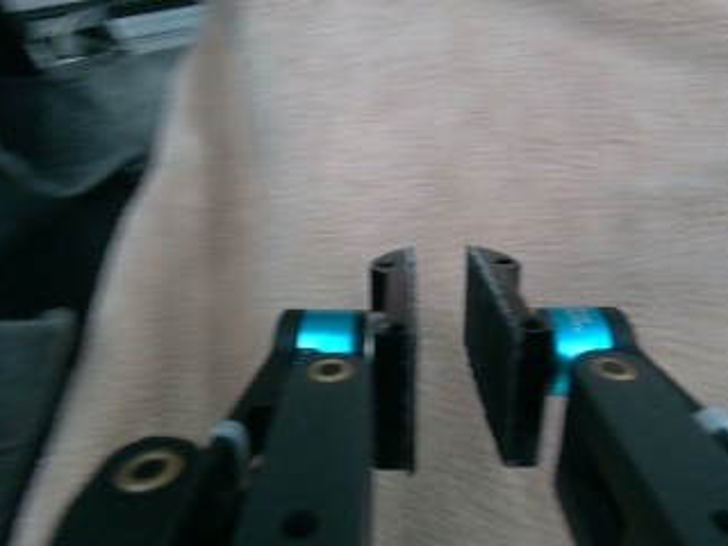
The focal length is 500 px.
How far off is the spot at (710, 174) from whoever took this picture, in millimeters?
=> 167 millimeters
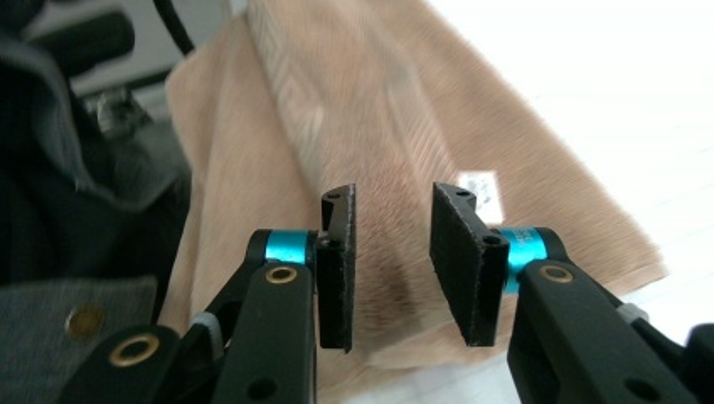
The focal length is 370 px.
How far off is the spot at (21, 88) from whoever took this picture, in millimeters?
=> 260 millimeters
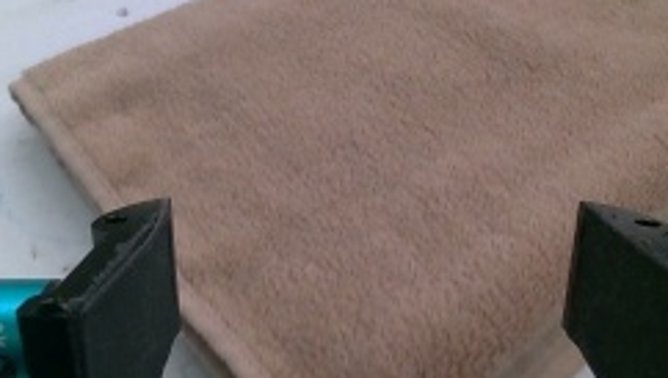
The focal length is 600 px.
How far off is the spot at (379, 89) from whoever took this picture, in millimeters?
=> 228 millimeters
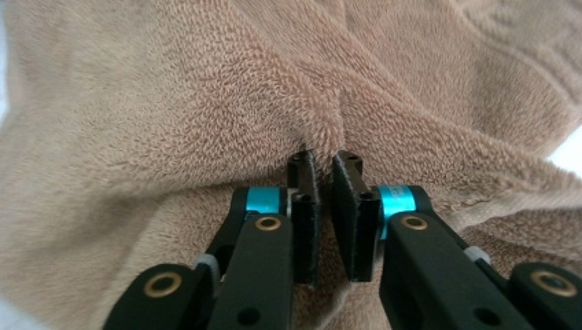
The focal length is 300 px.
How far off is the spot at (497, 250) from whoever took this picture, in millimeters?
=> 108 millimeters
